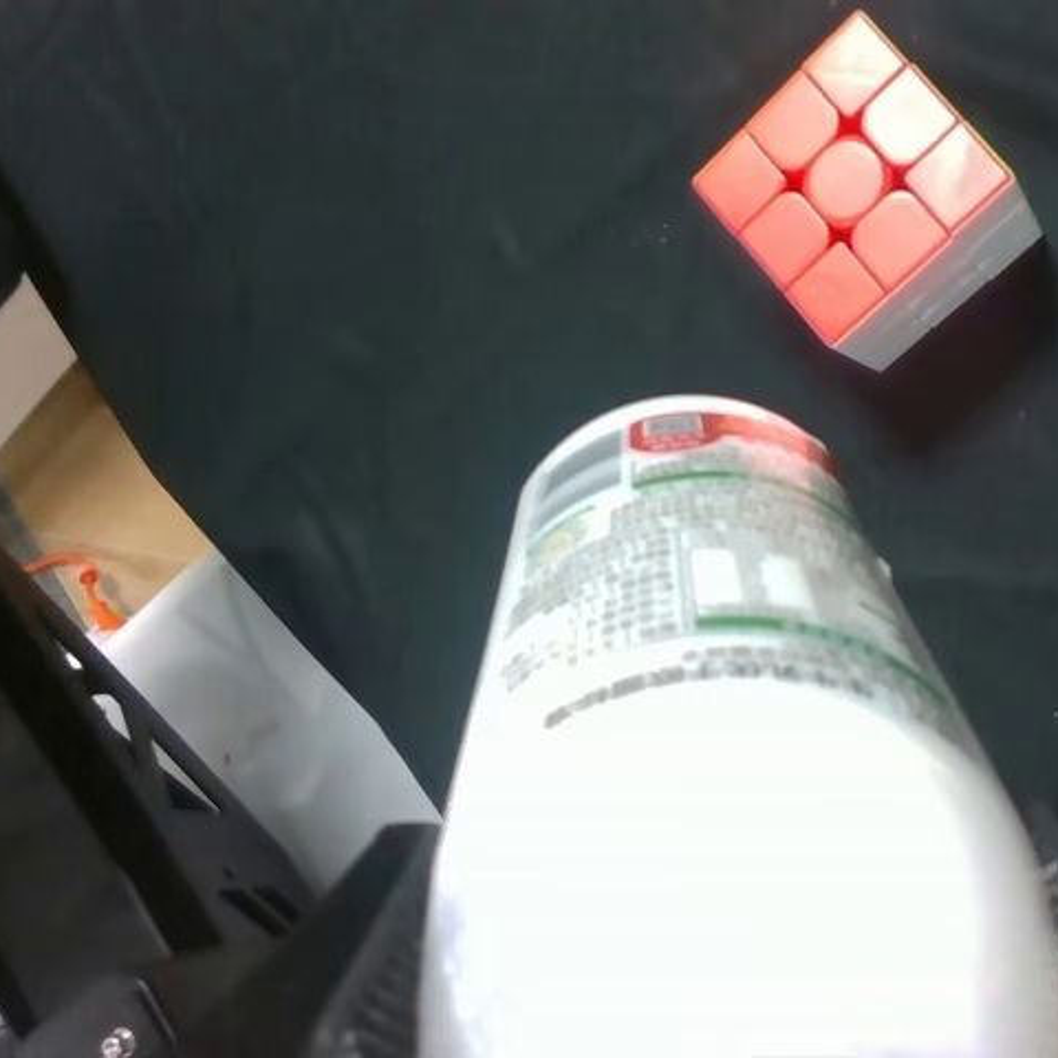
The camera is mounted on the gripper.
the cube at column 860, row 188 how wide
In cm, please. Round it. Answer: Approximately 7 centimetres.
